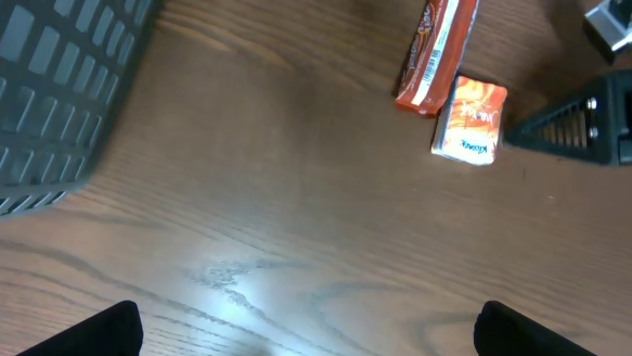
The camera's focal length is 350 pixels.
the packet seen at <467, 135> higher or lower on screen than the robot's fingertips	higher
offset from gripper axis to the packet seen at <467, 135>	6.0 inches right / 0.9 inches down
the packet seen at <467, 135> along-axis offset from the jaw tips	10.0 inches
